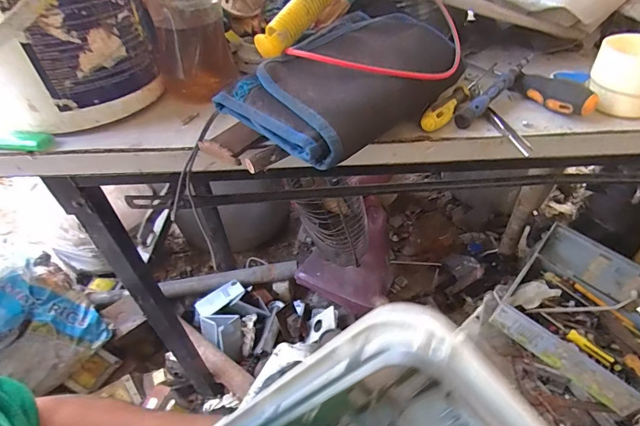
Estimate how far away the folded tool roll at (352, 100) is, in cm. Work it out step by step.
Opposite edges: (261, 135), (436, 28)
True size ≈ 20.8 cm
Size in the image = √((436 - 261)² + (135 - 28)²) = 205 px
Focal length ≈ 370 px
Distance = focal length · true size / size in the image = 370 · 20.8 / 205 = 37.5 cm
